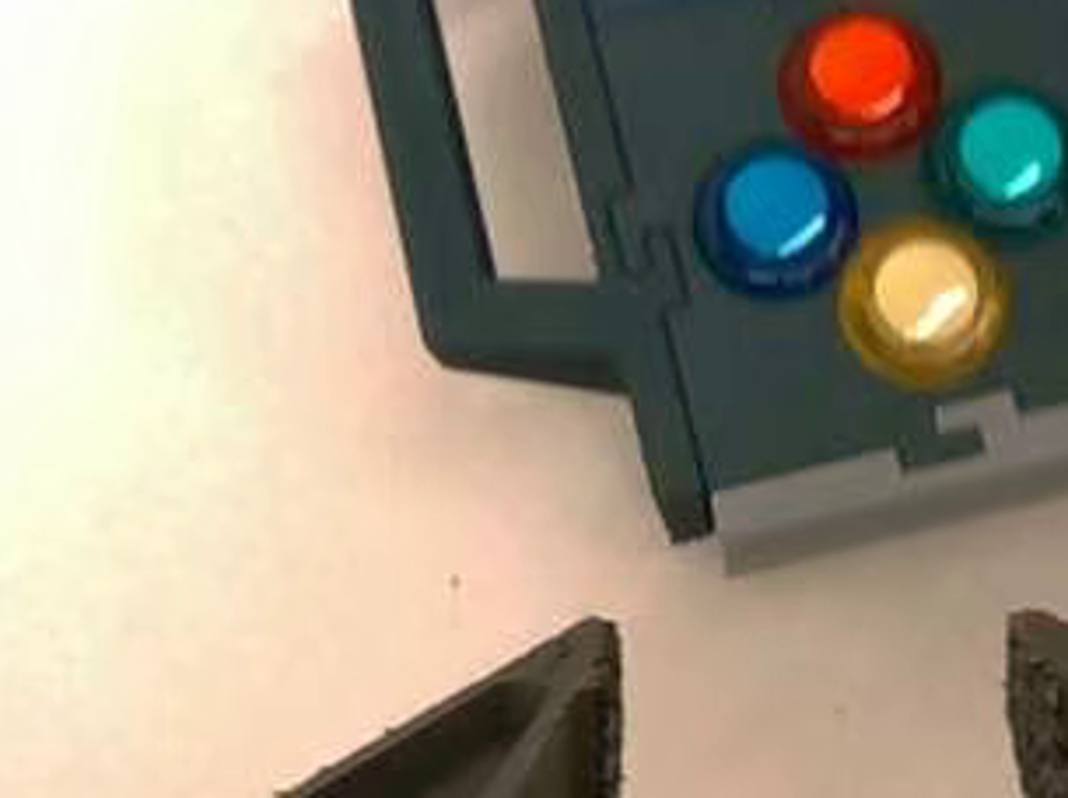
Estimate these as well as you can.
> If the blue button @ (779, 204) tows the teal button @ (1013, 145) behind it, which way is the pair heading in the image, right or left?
left
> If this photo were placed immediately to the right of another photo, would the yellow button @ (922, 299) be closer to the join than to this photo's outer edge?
no
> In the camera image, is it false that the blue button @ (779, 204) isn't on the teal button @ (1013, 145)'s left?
yes
